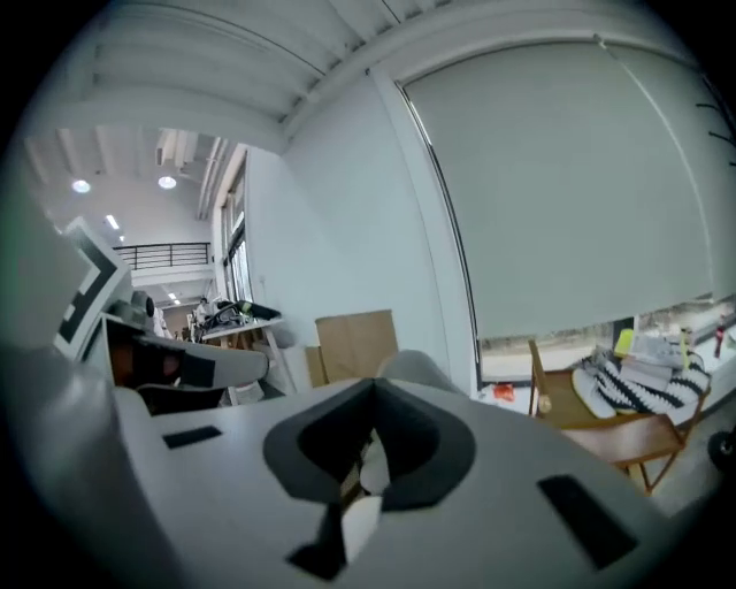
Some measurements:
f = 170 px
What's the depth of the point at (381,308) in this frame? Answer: 951 millimeters
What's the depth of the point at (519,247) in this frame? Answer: 687 millimeters
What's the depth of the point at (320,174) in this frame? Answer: 1111 millimeters
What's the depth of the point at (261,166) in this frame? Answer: 1727 millimeters
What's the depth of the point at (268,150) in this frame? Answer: 1277 millimeters
